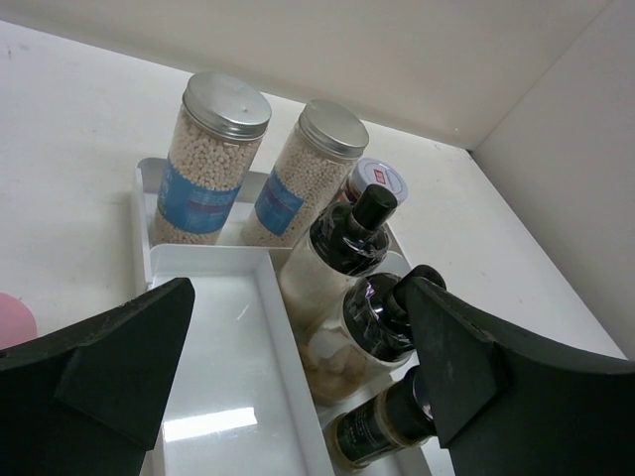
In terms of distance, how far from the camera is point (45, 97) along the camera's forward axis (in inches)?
15.40

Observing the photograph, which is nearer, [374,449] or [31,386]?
[31,386]

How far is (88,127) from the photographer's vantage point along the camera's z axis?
1.288 ft

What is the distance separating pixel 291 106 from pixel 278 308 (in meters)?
0.401

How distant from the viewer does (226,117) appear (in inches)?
9.48

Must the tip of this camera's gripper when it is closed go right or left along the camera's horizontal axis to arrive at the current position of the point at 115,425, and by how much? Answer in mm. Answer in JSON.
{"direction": "left", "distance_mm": 42}

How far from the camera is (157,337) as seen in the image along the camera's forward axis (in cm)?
11.6

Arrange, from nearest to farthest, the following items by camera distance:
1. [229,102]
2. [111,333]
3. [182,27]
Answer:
[111,333], [229,102], [182,27]

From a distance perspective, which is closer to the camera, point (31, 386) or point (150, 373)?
point (31, 386)

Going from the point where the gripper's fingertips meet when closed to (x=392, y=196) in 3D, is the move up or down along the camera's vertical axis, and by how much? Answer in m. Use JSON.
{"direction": "up", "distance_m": 0.049}

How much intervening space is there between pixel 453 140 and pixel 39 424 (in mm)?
914

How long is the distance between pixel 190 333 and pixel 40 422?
23.8cm

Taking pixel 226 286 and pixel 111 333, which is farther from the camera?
pixel 226 286

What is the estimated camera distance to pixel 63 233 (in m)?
0.306

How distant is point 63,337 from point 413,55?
0.706m

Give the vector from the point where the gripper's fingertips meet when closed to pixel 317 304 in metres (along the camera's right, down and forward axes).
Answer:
(0.010, 0.032, 0.158)

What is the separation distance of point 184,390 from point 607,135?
790 mm

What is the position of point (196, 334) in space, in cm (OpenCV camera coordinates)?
(-8.8, 7.1, 30.0)

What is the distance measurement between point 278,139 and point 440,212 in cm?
27.8

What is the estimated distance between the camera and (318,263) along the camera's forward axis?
28.7 cm

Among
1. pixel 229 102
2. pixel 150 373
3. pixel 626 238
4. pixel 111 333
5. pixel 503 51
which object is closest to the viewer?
pixel 111 333

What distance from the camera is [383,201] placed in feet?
0.864

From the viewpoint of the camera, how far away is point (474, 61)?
0.704 meters

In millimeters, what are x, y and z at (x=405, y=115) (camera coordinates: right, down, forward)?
(189, -254, 766)

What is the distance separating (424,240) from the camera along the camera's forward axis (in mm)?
538

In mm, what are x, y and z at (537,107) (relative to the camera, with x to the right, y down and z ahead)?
(465, -278, 784)

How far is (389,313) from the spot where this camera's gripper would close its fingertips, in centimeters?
10.8
